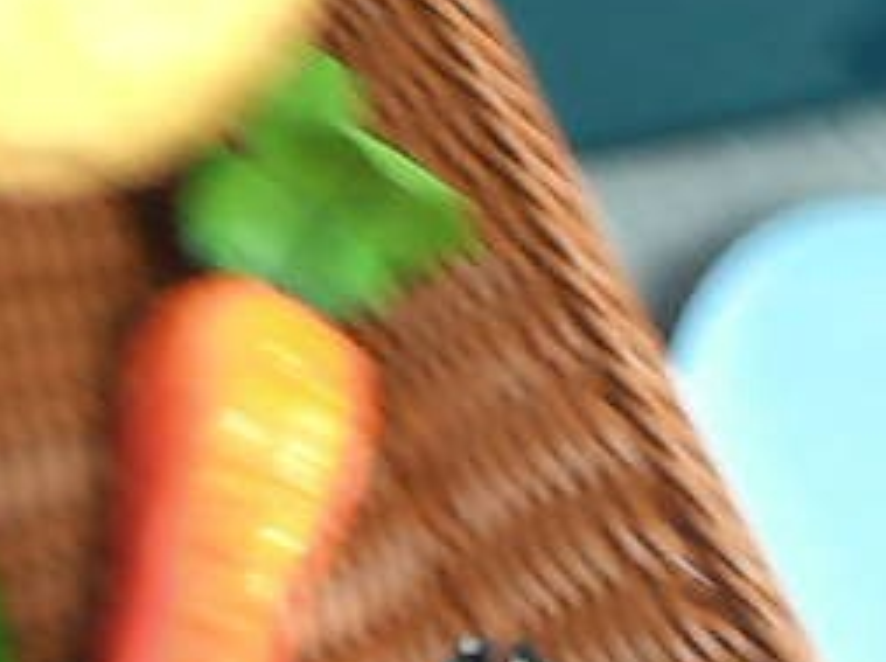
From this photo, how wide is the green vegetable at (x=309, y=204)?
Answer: approximately 1.7 inches
